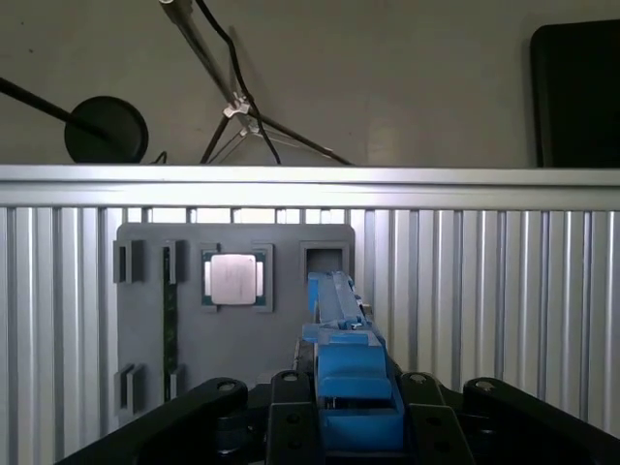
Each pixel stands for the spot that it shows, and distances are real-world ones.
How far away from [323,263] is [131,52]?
46.44 inches

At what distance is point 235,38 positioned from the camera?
118.9cm

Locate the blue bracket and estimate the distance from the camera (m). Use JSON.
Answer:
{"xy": [342, 373], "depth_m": 0.111}

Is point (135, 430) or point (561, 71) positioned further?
point (561, 71)

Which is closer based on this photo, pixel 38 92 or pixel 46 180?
pixel 46 180

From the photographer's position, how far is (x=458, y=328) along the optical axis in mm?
350

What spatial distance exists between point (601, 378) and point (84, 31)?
58.59 inches

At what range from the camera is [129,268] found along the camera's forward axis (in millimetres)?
311

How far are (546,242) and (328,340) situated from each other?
0.319m

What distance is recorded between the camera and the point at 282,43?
3.921 feet

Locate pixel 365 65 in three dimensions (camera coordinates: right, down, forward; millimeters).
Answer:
(177, -545, 1206)

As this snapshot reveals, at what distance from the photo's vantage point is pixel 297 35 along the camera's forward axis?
3.930 feet

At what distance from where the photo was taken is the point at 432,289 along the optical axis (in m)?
0.349

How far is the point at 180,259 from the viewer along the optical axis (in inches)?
12.84

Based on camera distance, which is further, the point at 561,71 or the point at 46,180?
the point at 561,71

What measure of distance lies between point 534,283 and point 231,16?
120.3 cm

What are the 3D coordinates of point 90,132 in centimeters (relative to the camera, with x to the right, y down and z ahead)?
(-64.3, -31.0, 111.7)

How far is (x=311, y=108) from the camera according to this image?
1.194m
